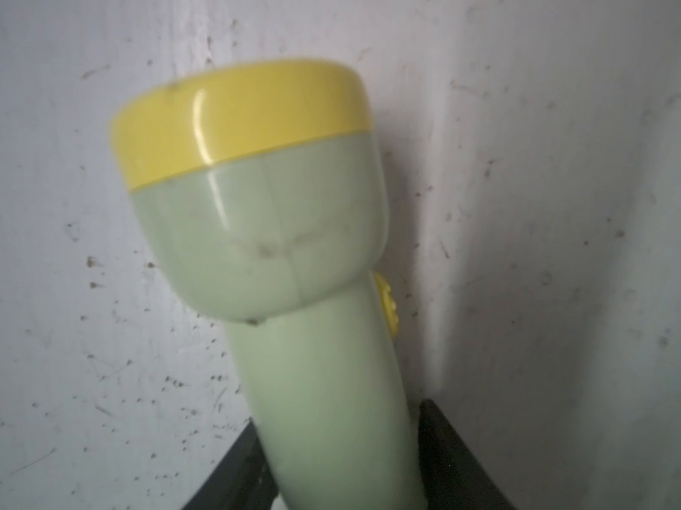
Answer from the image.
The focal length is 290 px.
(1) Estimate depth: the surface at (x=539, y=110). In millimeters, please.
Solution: The depth is 77 millimeters.
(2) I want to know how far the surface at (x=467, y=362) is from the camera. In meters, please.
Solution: The surface at (x=467, y=362) sits about 0.094 meters away.
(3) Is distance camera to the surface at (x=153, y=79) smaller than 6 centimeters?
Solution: no
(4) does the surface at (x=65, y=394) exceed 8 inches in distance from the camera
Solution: no
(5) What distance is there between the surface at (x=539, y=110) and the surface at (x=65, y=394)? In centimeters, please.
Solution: Approximately 16.8 centimeters.
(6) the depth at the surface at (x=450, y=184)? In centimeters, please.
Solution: It's roughly 8.2 centimeters from the lens.
